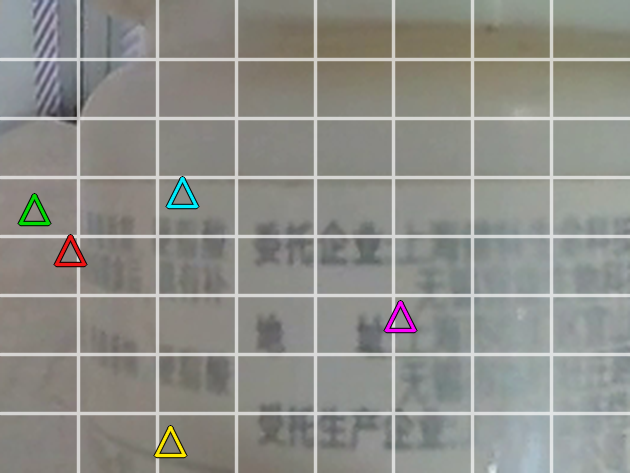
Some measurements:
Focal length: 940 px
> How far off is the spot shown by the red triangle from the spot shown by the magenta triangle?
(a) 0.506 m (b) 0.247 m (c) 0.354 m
a
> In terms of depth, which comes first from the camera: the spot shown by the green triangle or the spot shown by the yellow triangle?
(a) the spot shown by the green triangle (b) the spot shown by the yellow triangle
b
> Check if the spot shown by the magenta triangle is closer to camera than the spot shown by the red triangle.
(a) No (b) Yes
b
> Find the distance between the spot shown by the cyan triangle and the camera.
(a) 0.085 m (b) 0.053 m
b
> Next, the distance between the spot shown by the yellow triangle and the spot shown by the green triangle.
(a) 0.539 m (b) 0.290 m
a
